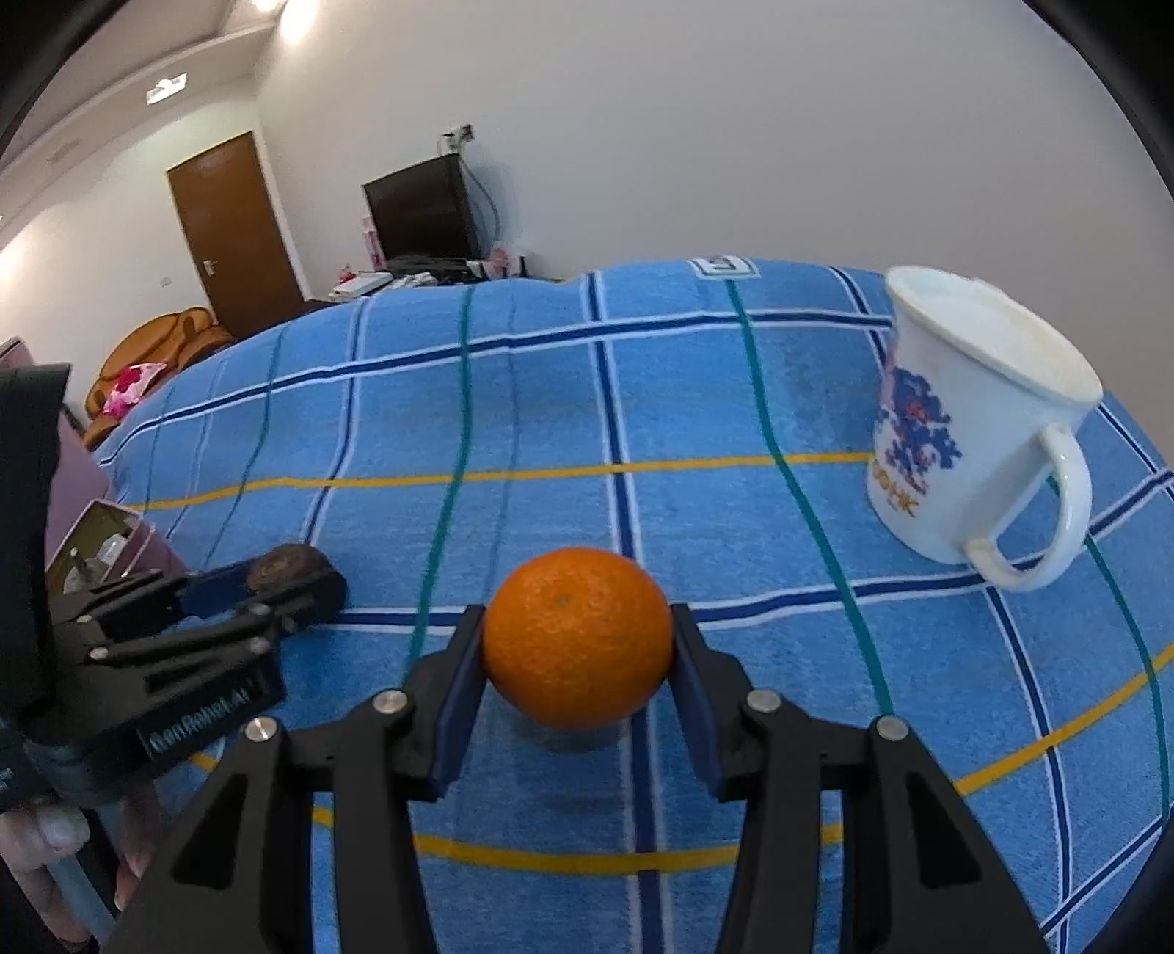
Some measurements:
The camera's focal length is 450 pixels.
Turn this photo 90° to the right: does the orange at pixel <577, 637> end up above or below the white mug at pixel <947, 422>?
above
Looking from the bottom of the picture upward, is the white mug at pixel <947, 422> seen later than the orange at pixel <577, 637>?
yes
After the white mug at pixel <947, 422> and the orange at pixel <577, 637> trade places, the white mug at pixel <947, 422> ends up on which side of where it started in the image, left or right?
left
